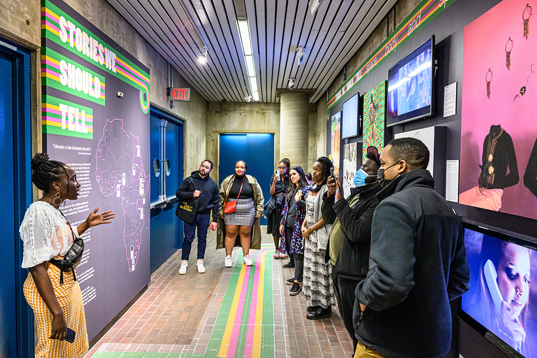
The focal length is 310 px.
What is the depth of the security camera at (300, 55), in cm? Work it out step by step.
Edges: (299, 46), (299, 65)
Physical size ≈ 29.2 cm
Size in pixels = 65 − 46 = 19 px
Distance = focal length × physical size ÷ size in pixels = 310 × 29.2 ÷ 19 = 476.4 cm
